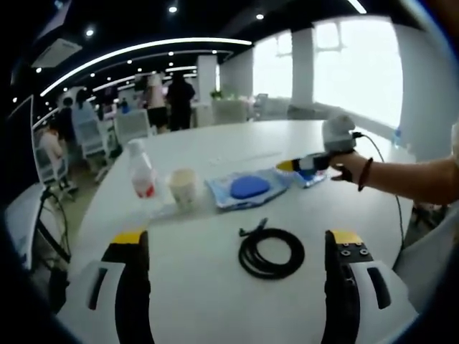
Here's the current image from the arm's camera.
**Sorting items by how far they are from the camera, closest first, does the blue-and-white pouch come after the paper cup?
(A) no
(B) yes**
(B)

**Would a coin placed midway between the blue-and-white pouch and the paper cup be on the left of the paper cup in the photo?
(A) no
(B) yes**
(A)

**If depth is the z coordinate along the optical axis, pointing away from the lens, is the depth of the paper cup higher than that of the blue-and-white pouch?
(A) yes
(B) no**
(B)

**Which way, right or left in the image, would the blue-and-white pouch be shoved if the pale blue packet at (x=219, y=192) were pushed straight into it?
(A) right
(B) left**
(A)

